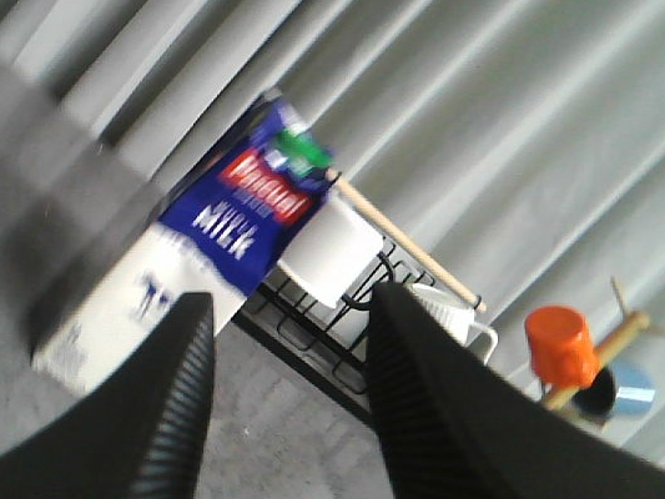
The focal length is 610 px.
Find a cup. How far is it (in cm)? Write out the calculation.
Location: (558, 333)
Opposite edges: (555, 305), (568, 387)
Size in the image = √((568 - 555)² + (387 - 305)²) = 83 px
Physical size ≈ 9.5 cm
Distance from the camera = focal length · physical size / size in the image = 610 · 9.5 / 83 = 69.8 cm
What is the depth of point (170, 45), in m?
0.766
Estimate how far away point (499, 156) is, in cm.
83.1
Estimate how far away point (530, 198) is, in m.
0.848
